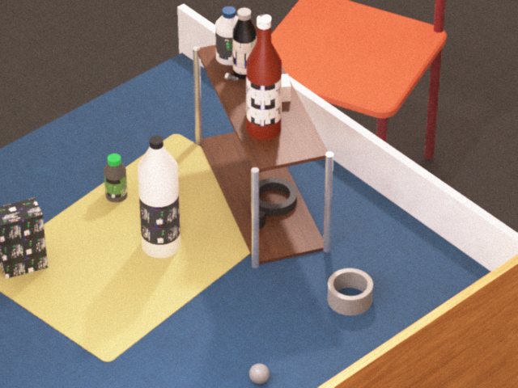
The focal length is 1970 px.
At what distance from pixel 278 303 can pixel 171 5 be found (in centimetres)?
220.1

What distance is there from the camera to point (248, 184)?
4.61 meters

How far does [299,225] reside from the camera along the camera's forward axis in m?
4.50

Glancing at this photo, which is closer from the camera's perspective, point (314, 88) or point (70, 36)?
point (314, 88)

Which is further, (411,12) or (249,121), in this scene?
(411,12)

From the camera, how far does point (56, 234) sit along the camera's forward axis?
4.49 metres

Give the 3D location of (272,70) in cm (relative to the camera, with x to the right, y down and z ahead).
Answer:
(2.8, -26.2, 418.0)

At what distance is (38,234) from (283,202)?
57.9cm

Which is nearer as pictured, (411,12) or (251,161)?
(251,161)

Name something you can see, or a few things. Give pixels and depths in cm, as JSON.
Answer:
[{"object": "ball", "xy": [259, 373], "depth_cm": 411.7}, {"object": "bottle", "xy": [159, 201], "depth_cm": 431.7}]

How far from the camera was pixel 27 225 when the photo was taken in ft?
14.11

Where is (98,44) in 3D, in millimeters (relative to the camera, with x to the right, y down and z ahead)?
(-504, -471, 6176)

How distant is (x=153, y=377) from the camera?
4161 millimetres

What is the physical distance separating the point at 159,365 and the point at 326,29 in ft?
5.17

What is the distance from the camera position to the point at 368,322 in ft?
14.05

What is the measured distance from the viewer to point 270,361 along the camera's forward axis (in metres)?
4.19

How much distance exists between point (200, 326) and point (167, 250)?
0.23m

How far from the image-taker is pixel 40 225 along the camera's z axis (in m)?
4.32
